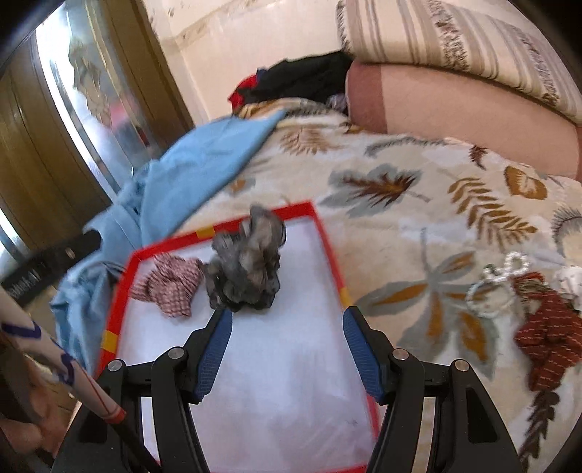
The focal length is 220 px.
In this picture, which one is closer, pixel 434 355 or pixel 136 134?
pixel 434 355

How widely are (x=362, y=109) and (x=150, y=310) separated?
60.2cm

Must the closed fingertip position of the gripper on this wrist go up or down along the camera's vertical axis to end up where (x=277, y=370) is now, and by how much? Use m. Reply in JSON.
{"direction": "down", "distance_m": 0.058}

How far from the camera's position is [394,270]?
7.93 inches

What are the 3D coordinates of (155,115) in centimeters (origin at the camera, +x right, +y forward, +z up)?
(-63.6, 79.3, 65.6)

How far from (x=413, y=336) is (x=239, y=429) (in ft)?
0.525

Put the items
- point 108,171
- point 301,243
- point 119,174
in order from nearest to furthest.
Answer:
point 301,243 < point 108,171 < point 119,174

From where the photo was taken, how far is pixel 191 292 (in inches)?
8.46

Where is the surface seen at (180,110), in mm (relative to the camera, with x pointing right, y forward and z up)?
(-553, 890, 731)

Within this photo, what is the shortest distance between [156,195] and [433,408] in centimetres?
51.8

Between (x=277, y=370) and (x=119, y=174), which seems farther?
(x=119, y=174)

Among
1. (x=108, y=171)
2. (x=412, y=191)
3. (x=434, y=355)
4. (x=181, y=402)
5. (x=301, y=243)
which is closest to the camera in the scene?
(x=181, y=402)

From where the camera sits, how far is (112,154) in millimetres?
677

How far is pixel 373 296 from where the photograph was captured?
192 mm

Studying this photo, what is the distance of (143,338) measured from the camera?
0.670 ft

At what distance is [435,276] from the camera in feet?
0.601

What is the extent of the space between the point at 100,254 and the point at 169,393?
0.334 metres

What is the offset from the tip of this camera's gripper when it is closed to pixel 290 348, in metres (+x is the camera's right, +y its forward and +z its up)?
(0.002, 0.042, -0.043)

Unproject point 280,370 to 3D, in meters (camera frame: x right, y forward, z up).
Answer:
(-0.005, 0.159, -0.095)

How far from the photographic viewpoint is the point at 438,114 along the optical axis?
0.351m

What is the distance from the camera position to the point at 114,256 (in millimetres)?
270

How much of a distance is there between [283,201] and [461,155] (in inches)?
14.49

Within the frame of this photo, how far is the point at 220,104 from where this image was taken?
93.5 centimetres

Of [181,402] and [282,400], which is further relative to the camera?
[282,400]

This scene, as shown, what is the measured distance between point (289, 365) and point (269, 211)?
0.415ft

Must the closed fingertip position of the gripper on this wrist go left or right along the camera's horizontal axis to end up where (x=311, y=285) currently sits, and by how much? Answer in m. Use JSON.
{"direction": "right", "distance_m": 0.022}

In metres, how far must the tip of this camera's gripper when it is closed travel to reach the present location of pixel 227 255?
0.074
